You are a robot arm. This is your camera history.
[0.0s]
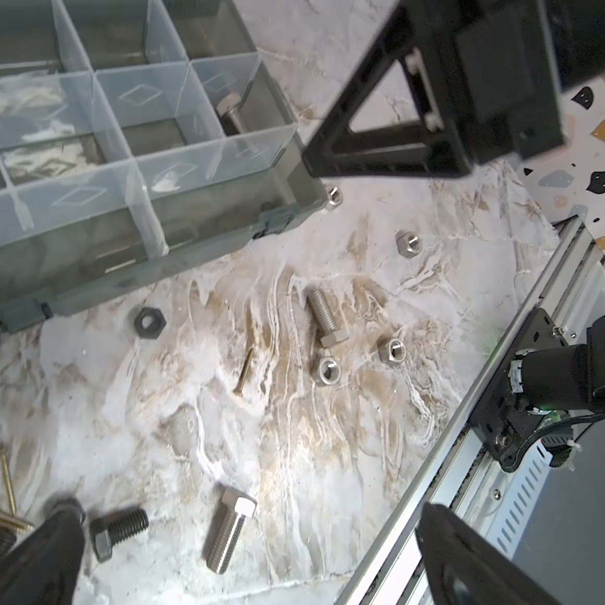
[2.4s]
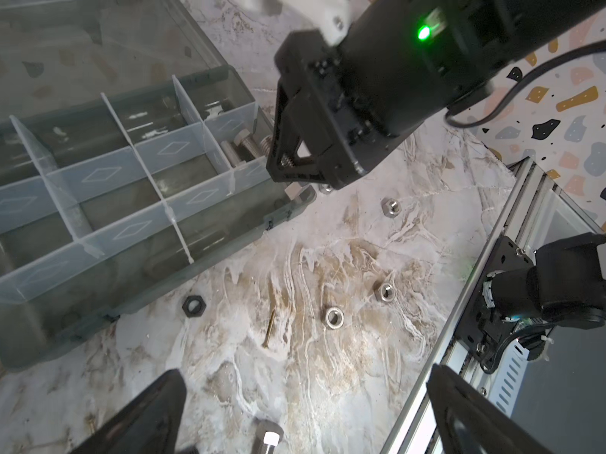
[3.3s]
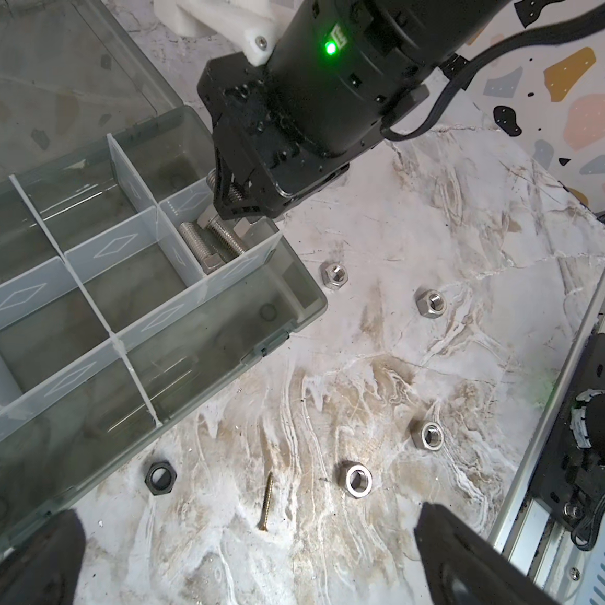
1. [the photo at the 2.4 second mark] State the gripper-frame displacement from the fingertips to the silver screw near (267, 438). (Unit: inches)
1.4 in left, then 7.0 in down, then 3.0 in forward.
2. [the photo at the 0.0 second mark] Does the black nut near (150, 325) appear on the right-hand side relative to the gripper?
Nope.
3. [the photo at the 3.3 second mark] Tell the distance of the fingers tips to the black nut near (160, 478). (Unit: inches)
Approx. 7.6 in.
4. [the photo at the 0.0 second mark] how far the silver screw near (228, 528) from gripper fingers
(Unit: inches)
Approx. 7.0 in.
